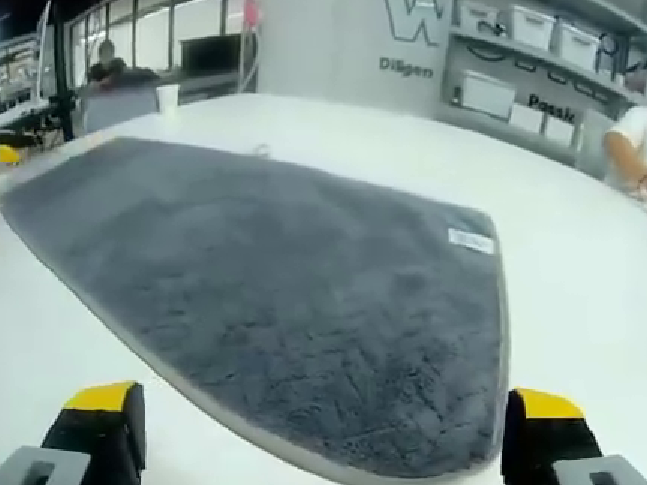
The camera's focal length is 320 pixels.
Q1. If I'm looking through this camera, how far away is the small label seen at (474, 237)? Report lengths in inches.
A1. 12.6

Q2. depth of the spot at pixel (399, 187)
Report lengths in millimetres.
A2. 420

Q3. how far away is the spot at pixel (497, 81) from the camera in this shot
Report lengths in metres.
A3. 1.742

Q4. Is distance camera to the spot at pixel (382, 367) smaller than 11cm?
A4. No

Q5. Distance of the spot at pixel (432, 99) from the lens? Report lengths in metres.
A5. 2.348

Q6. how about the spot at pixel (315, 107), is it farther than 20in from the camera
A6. Yes

